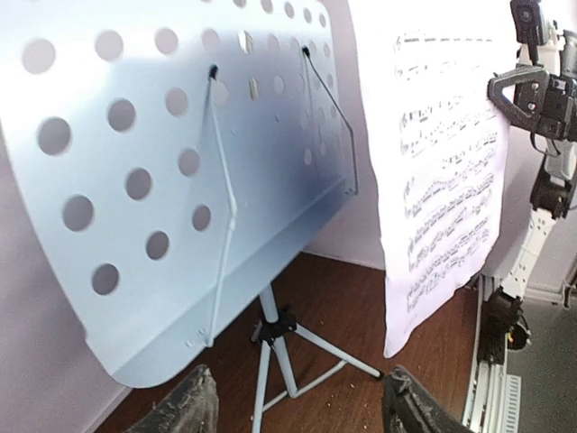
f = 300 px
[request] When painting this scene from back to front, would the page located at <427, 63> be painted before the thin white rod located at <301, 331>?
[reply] No
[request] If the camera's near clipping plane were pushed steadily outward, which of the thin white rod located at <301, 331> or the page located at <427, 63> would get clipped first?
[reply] The page
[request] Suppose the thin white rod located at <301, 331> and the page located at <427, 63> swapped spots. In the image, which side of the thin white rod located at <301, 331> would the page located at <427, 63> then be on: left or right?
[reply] Left
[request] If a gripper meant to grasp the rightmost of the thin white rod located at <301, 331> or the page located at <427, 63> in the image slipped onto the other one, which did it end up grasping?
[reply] The thin white rod
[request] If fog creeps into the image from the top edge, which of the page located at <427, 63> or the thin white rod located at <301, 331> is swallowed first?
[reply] The page
